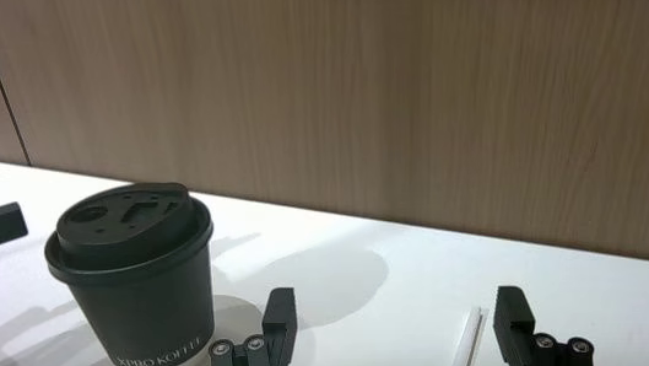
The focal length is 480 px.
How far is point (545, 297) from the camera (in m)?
0.365
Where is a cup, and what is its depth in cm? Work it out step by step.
Pixel: (126, 249)
Endpoints: (66, 284), (209, 280)
Apparent size = sqrt((209 - 66)**2 + (284 - 280)**2) = 143 px
True size ~ 7.6 cm
Distance = focal length * true size / apparent size = 480 * 7.6 / 143 = 25.5 cm
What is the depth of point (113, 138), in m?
0.536
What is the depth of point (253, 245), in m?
0.439
